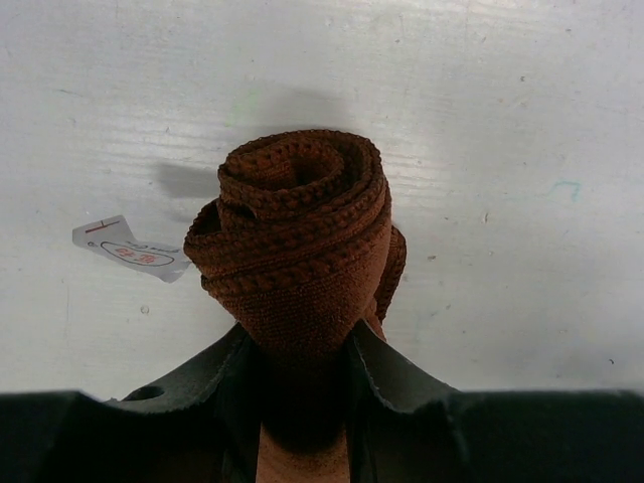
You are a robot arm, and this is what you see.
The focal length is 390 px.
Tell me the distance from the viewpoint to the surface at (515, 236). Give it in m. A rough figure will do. 0.18 metres.
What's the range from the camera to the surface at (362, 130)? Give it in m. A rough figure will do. 0.15 metres.
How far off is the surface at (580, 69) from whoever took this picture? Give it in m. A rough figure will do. 0.14 metres.
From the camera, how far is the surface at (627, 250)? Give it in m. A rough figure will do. 0.19 metres.
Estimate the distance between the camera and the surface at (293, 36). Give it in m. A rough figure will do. 0.13 metres.
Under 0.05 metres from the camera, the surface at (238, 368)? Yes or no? No.
